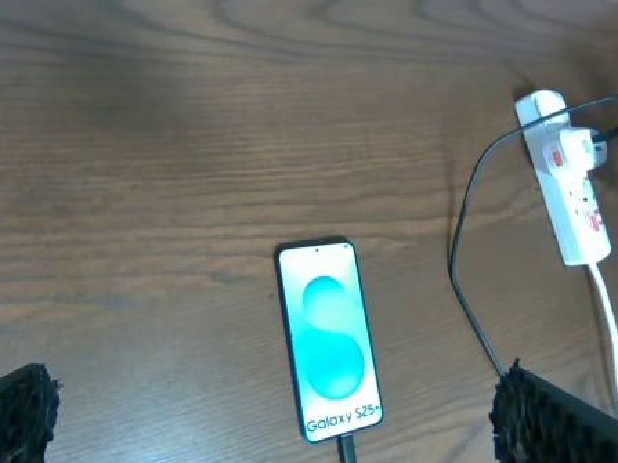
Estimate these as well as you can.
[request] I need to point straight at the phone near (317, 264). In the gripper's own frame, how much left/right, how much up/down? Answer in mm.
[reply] The gripper should go 33mm right and 121mm down.
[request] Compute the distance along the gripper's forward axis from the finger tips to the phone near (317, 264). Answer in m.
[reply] About 0.262m, forward only.
